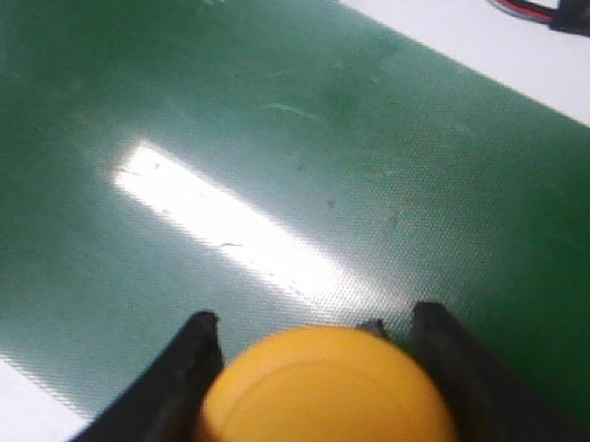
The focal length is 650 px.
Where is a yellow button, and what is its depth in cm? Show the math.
Position in the image: (324, 421)
Endpoints: (199, 419), (451, 419)
Apparent span = 451 - 199 = 252 px
Physical span ≈ 3.5 cm
Depth = focal length * physical span / apparent span = 650 * 3.5 / 252 = 9.0 cm
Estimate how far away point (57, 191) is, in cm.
20.3
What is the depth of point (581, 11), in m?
0.256
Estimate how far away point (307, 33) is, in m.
0.202
